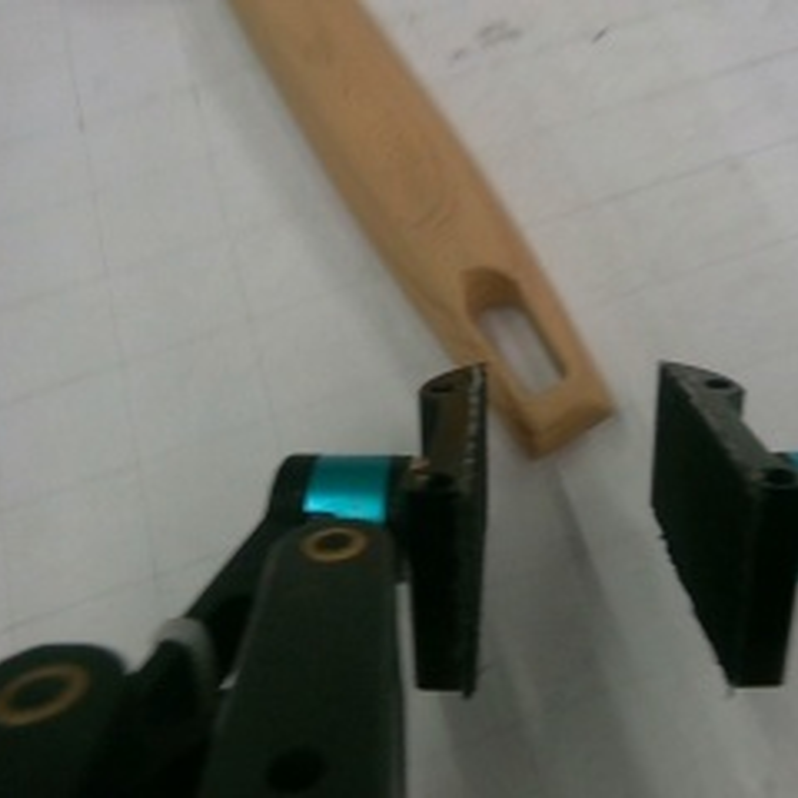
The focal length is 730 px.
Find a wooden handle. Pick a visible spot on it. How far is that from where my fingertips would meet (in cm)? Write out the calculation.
Where the fingertips would meet: at (554, 440), depth ≈ 11.2 cm
Wooden handle: at (394, 157), depth ≈ 12.1 cm
Forward = object depth - fingertip depth = 12.1 - 11.2 = 0.9 cm
Right of the fingertips ≈ -2.6 cm
Down from the fingertips ≈ -4.7 cm
Total distance = √(forward² + right² + down²) = √(0.9² + (-2.6)² + (-4.7)²) = 5.4 cm
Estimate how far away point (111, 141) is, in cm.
14.9
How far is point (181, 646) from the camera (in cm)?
6.6
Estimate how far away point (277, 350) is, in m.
0.128
